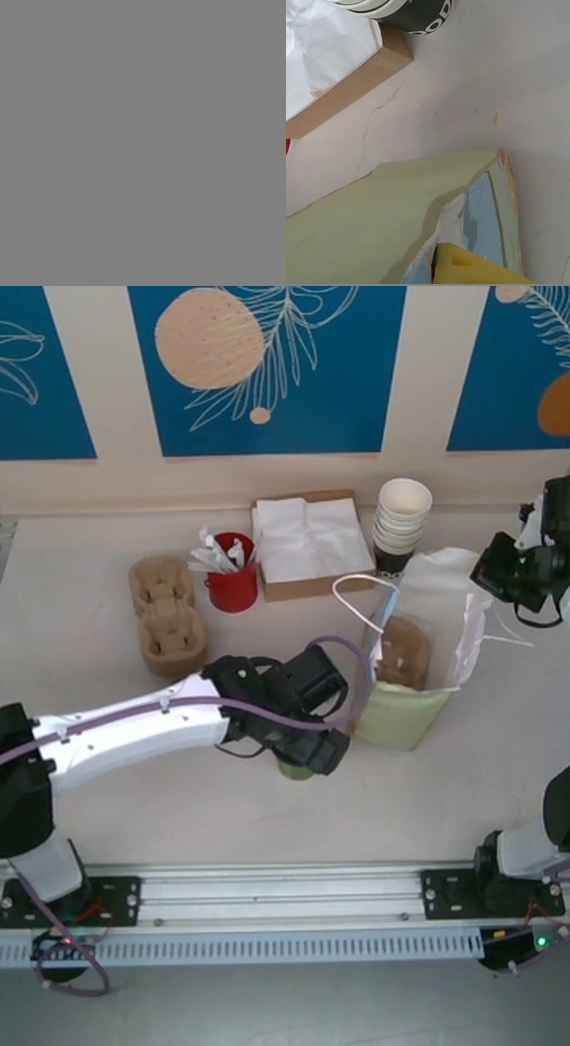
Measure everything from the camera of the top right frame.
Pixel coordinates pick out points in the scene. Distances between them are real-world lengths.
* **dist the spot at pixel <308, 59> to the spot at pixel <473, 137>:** 21.4 centimeters
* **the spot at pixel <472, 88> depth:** 35.1 centimeters
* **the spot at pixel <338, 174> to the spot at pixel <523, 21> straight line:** 28.5 centimeters
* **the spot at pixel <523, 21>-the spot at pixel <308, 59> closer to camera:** The spot at pixel <523, 21>
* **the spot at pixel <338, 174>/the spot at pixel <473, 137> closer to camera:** The spot at pixel <473, 137>
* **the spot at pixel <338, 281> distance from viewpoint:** 6.7 centimeters
